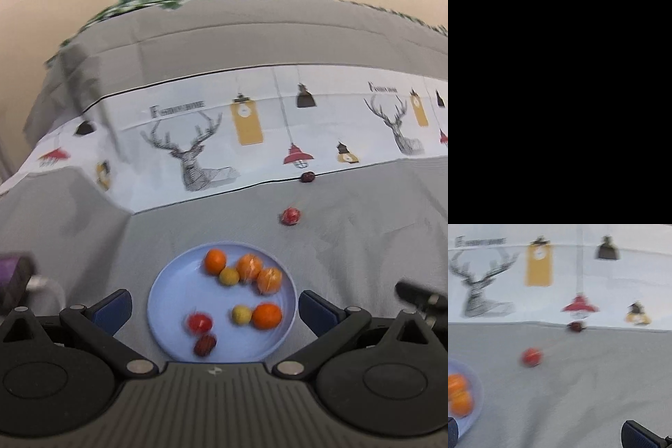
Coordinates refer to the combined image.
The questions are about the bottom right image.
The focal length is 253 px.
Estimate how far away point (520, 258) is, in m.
0.585
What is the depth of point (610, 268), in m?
0.567
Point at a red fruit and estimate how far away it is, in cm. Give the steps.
Position in the image: (532, 357)
Edges: (520, 357), (542, 357)
Apparent size = 542 − 520 = 22 px
Real size ≈ 3.7 cm
Depth = focal length × real size / apparent size = 253 × 3.7 / 22 = 42.6 cm
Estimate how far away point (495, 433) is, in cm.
31.8
